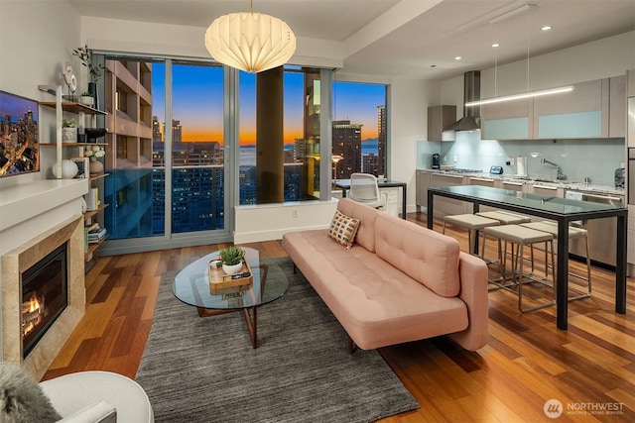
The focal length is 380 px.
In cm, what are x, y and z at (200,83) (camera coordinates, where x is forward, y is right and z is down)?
(511, -158, -174)

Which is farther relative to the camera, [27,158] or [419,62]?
[419,62]

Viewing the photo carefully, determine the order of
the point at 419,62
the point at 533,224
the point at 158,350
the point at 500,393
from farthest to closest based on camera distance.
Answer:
1. the point at 419,62
2. the point at 533,224
3. the point at 158,350
4. the point at 500,393

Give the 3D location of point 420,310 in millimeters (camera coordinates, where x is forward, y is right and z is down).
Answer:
(2166, 590, 570)

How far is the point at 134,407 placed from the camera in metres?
1.35

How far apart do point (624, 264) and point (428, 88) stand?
5.37 m

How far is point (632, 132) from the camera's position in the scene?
3676 mm

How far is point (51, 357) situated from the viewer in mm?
2355

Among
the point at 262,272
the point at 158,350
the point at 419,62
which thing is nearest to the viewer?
the point at 158,350

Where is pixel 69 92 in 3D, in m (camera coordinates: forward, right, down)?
(3.86, -2.54, -1.22)

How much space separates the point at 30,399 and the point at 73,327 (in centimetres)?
207

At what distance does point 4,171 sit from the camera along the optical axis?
8.18 feet

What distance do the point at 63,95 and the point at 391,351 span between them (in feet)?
11.8

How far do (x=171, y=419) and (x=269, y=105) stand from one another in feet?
14.5

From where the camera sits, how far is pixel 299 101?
5637 mm

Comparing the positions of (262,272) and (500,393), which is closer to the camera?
(500,393)

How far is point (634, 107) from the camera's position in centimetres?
366

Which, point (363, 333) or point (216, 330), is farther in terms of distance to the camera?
point (216, 330)

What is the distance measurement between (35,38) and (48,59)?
30 cm

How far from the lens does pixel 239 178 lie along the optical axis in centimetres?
535

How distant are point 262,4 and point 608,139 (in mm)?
4385

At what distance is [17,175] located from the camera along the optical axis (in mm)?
2707

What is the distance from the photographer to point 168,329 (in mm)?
2779
